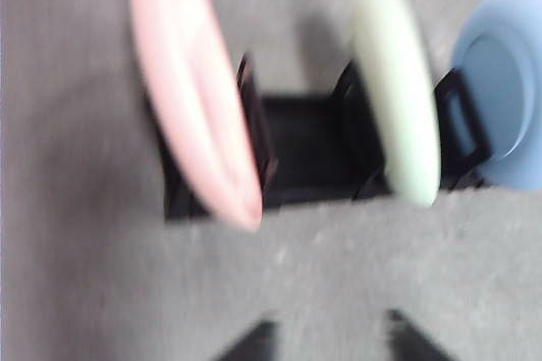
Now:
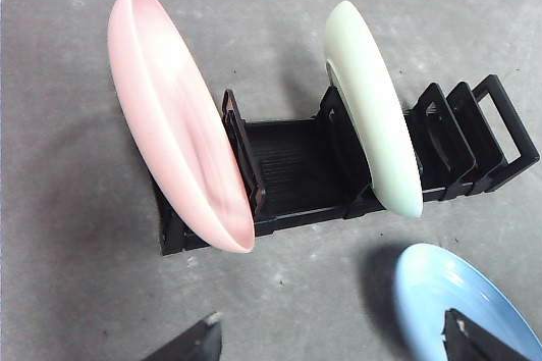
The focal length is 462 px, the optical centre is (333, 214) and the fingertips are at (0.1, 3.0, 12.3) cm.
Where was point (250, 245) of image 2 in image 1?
[257, 219]
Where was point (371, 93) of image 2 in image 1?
[398, 69]
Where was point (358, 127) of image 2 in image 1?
[379, 105]
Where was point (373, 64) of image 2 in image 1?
[402, 41]
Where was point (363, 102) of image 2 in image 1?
[388, 78]
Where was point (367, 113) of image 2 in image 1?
[391, 90]
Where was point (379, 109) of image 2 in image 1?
[405, 87]
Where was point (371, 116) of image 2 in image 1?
[395, 94]
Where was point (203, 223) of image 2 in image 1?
[216, 192]
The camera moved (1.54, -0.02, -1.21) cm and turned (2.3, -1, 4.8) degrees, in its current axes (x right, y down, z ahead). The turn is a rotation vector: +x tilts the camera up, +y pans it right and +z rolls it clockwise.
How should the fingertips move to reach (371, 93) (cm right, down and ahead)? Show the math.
Match in image 1: (398, 69)
Lens distortion: small
With the camera's turn undone = (398, 69) rotated by (-2.3, 1, -4.8) degrees = (394, 84)
Parallax in x = 394 - 371 = 23 px
Pixels from centre = 394 - 333 = 61 px
Depth = (focal length * move right - pixels from centre * move ahead) / parallax = (462 * 1.54 - 61 * (-1.21)) / 23 = (711.48 - (-73.81)) / 23 = 785.29 / 23 = 34.1 cm
Right of the camera = (x - centre x) * depth / focal length = (371 - 333) * 34.1 / 462 = 2.8 cm
Down from the camera = (y - centre y) * depth / focal length = (93 - 214) * 34.1 / 462 = -8.9 cm
Offset = (right, down, depth) - fingertips = (2.8, -8.9, 34.1) - (0.1, 3.0, 12.3) = (2.7, -11.9, 21.8) cm
Between the fingers? no
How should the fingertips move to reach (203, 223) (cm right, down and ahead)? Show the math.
Match in image 1: (216, 192)
Lens distortion: small
With the camera's turn undone = (216, 192) rotated by (-2.3, 1, -4.8) degrees = (224, 220)
Parallax in x = 224 - 203 = 21 px
Pixels from centre = 224 - 333 = -109 px
Depth = (focal length * move right - pixels from centre * move ahead) / parallax = (462 * 1.54 - (-109) * (-1.21)) / 21 = (711.48 - 131.89) / 21 = 579.59 / 21 = 27.6 cm
Right of the camera = (x - centre x) * depth / focal length = (203 - 333) * 27.6 / 462 = -7.8 cm
Down from the camera = (y - centre y) * depth / focal length = (223 - 214) * 27.6 / 462 = 0.5 cm
Offset = (right, down, depth) - fingertips = (-7.8, 0.5, 27.6) - (0.1, 3.0, 12.3) = (-7.9, -2.5, 15.3) cm
Between the fingers? no
